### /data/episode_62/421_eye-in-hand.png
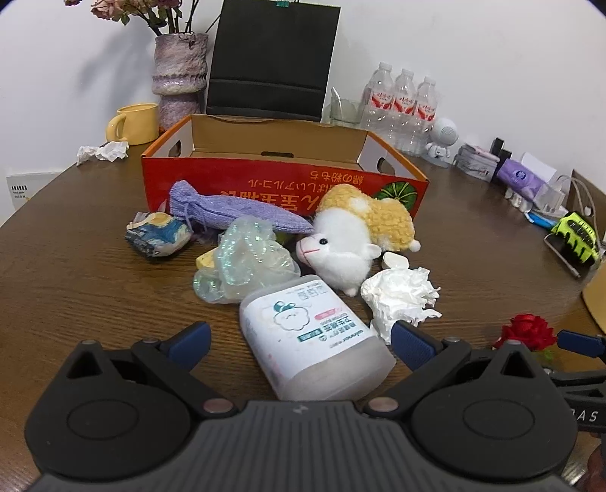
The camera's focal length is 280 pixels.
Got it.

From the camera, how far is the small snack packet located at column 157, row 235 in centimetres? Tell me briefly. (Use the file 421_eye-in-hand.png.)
It's 22.8cm away.
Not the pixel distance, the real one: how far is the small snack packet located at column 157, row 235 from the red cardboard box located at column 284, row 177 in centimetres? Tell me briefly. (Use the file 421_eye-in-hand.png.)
~14.0cm
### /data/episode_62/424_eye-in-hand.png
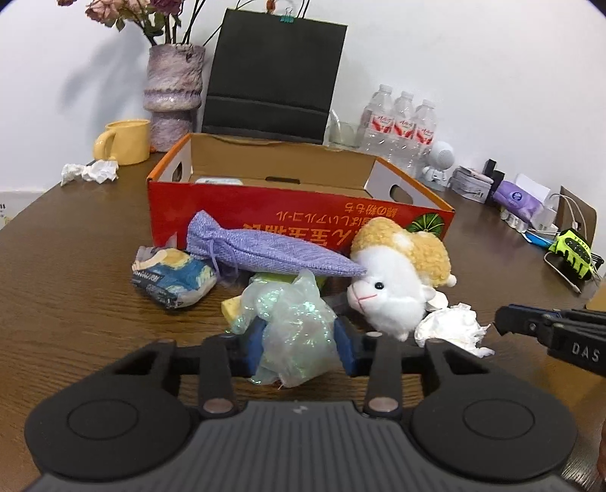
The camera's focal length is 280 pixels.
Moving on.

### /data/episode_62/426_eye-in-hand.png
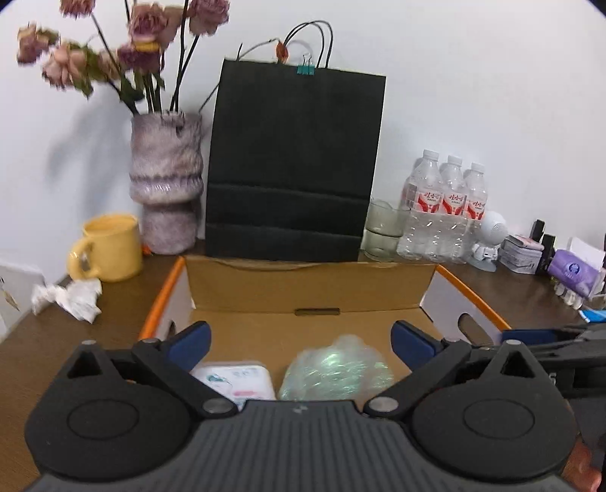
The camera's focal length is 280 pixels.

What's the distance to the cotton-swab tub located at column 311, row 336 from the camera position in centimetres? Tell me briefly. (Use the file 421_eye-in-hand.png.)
Depth: 15.1cm.
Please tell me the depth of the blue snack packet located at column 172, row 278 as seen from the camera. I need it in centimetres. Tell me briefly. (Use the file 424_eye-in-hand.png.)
That's 18.6cm.
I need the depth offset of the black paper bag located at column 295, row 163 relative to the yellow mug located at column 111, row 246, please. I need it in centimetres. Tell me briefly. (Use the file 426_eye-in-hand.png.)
7.4cm behind.
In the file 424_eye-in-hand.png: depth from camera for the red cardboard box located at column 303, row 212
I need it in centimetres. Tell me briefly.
About 25.9cm.
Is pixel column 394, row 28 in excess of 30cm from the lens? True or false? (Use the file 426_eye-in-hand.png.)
true
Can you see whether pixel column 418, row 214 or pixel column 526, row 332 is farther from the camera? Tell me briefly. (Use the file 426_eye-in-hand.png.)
Pixel column 418, row 214 is further away.
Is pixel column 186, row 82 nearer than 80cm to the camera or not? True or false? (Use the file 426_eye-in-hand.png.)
true
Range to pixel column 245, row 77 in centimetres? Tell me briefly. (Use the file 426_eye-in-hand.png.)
Depth: 35.8cm.
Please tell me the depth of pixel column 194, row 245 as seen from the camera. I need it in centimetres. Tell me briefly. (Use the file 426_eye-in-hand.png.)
Somewhere near 50.0cm.
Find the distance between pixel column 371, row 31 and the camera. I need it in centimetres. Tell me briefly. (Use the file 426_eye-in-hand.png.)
Estimated at 41.4cm.
